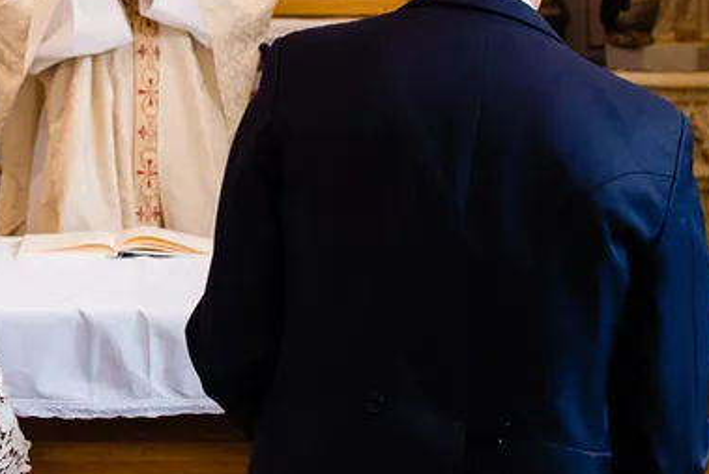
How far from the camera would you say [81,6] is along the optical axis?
4639 millimetres

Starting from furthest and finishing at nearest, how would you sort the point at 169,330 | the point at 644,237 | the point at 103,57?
the point at 103,57
the point at 169,330
the point at 644,237

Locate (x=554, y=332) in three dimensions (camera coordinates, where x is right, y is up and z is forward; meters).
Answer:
(0.23, -0.11, 2.17)

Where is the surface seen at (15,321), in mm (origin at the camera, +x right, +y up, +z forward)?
(-549, -137, 3006)

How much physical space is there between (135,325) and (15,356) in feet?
0.66

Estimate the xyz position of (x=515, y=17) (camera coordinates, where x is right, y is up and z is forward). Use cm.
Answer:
(19, 26, 220)

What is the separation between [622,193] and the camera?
2130mm

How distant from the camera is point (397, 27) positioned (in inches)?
87.0

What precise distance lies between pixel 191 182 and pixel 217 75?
0.93 feet

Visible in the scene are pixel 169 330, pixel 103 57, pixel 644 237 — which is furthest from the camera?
pixel 103 57

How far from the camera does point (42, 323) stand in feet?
9.87

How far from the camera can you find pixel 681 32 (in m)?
7.52

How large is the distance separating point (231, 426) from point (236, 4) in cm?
182

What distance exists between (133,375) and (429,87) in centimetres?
106

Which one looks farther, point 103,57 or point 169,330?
point 103,57

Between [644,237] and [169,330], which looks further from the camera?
[169,330]

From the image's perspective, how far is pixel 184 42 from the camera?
4.82 meters

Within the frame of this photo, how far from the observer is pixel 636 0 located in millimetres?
7579

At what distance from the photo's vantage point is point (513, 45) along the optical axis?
7.12 ft

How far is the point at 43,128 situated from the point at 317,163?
288 cm

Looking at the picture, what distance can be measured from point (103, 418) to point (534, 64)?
1231 mm

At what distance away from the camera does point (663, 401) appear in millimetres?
2229

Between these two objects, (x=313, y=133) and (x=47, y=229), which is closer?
(x=313, y=133)
